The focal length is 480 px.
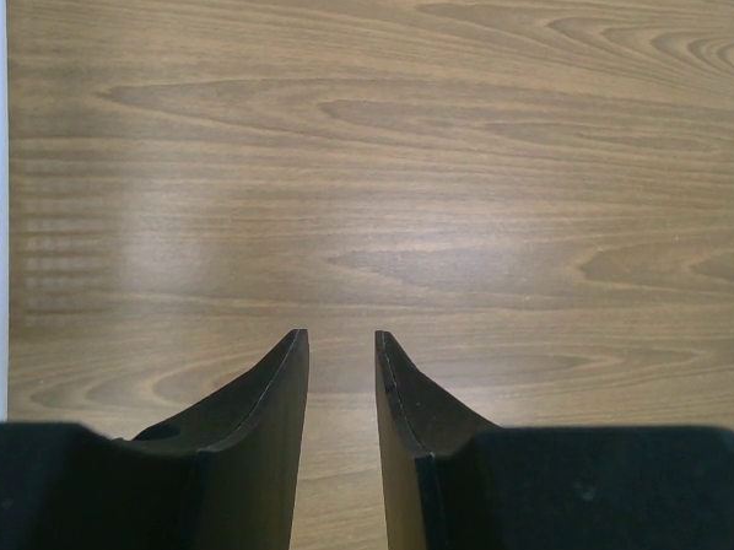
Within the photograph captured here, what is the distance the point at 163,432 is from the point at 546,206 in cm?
32.5

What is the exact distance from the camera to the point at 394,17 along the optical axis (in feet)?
0.998

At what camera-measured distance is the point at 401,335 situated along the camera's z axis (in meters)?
0.322

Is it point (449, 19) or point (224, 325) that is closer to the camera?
point (224, 325)

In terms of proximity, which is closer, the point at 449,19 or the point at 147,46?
the point at 147,46

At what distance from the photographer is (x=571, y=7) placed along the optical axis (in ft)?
1.117

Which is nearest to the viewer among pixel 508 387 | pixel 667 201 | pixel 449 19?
pixel 449 19

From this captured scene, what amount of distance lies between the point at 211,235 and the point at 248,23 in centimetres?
12.5

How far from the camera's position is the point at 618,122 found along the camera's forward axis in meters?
0.359

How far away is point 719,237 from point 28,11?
502mm

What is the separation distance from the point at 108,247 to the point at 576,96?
1.072ft

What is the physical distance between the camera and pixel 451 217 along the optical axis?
1.067 ft

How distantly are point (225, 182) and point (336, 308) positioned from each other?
0.103m

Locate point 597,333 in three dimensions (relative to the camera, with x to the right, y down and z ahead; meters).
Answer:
(0.176, 0.045, 0.367)

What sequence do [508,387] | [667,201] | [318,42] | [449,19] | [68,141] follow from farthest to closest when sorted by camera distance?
[667,201] → [508,387] → [449,19] → [318,42] → [68,141]

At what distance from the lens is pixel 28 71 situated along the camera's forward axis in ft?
0.818

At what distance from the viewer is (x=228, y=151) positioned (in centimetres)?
28.1

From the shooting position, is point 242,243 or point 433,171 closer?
point 242,243

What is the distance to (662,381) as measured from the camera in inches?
15.36

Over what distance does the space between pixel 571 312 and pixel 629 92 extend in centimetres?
17.0

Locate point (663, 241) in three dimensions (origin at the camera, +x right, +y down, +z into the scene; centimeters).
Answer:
(23.4, -2.7, 38.0)

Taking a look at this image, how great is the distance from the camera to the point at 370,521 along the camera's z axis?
12.78 inches

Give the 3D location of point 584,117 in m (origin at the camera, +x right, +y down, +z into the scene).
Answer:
(0.158, -0.115, 0.350)
